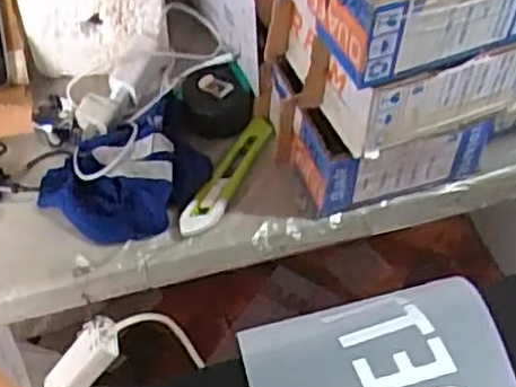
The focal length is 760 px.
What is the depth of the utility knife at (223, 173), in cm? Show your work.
Opposite edges: (268, 122), (185, 237)
Physical size across the view ≈ 13.2 cm
Size in pixels = √((268 − 185)² + (237 − 122)²) = 142 px
Distance from the camera = focal length × physical size ÷ size in pixels = 760 × 13.2 ÷ 142 = 70.6 cm
